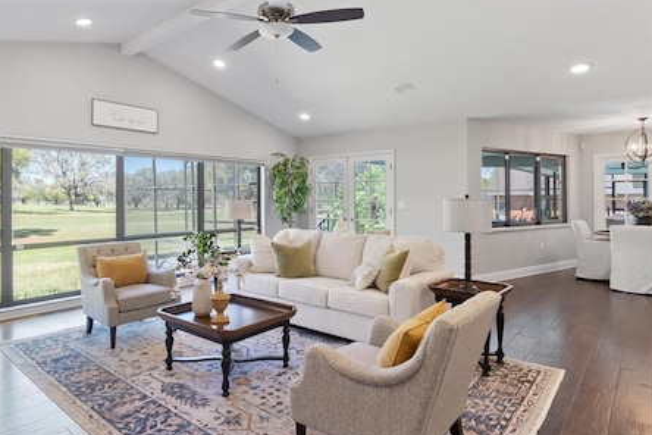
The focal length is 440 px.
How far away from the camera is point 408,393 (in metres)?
1.95

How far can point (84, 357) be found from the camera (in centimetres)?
353

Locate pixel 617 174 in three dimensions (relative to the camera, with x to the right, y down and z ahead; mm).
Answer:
(5436, -845, 9140)

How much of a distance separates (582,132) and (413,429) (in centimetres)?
869

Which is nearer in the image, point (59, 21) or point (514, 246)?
point (59, 21)

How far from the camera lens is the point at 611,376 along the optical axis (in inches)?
144

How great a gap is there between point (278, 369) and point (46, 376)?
1.77 m

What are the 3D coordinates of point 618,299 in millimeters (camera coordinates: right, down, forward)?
(3734, 1038, 6311)

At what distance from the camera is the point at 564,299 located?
621 cm

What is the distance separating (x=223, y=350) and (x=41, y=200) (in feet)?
11.8

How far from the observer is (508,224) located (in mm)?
7834

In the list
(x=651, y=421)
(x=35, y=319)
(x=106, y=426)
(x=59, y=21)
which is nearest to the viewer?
(x=106, y=426)

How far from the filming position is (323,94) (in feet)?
21.1

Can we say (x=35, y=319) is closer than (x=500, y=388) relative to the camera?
No

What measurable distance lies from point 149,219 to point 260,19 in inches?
152

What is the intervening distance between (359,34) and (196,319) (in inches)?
136

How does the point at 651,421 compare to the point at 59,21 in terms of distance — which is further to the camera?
the point at 59,21

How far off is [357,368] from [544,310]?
13.9 feet

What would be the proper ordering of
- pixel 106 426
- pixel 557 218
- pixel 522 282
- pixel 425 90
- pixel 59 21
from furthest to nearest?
pixel 557 218, pixel 522 282, pixel 425 90, pixel 59 21, pixel 106 426

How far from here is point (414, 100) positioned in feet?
20.6

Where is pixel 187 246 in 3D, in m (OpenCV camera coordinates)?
(-2.14, 0.43, 6.57)

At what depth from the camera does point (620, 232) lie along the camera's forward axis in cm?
676

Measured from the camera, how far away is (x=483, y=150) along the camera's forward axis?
7207 millimetres
